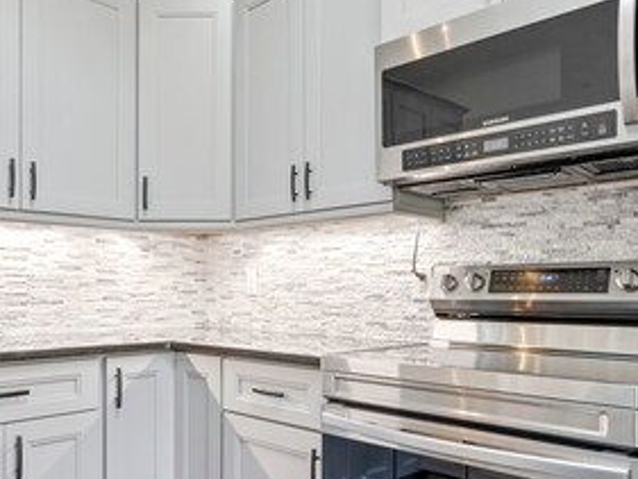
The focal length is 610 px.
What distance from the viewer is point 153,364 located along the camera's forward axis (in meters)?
2.38

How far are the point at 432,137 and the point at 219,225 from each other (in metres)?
1.17

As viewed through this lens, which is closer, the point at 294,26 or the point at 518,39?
the point at 518,39

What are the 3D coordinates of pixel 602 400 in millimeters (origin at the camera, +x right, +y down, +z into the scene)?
(576, 332, 1257)

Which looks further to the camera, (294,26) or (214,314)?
(214,314)

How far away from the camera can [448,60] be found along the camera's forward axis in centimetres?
182

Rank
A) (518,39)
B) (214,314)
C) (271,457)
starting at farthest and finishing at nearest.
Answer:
(214,314)
(271,457)
(518,39)

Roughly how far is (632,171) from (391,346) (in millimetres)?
932

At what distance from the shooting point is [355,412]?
1705mm

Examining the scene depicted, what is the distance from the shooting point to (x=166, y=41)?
278cm

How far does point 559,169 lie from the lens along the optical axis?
1726mm

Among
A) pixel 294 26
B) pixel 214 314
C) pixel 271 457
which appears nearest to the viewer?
pixel 271 457

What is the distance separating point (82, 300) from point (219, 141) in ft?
3.17

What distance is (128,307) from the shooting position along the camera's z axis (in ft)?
9.65

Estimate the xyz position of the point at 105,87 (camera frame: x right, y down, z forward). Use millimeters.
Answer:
(-920, -643, 2646)

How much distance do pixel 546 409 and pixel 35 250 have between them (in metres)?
2.20

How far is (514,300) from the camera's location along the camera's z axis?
6.44ft

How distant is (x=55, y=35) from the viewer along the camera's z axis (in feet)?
8.20

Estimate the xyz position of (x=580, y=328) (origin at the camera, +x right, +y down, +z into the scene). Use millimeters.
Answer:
(763, 267, 1826)

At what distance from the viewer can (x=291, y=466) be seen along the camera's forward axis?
1.95 m

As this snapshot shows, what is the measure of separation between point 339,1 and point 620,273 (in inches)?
53.6

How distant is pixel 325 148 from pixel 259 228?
60cm
